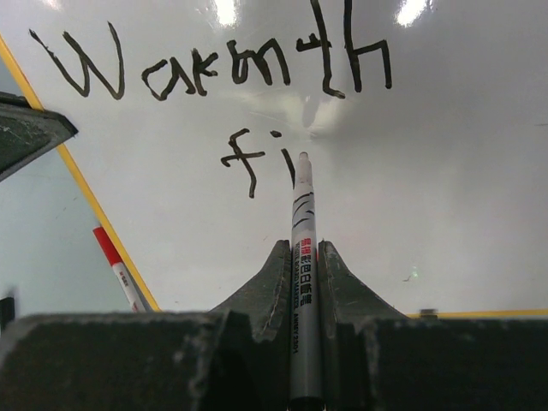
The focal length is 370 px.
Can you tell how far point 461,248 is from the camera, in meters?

0.247 m.

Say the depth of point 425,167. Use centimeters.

21.2 cm.

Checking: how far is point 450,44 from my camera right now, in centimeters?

16.9 cm.

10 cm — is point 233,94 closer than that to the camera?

No.

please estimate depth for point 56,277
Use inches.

15.3 in.

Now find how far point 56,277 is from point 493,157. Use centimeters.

40.3 cm.

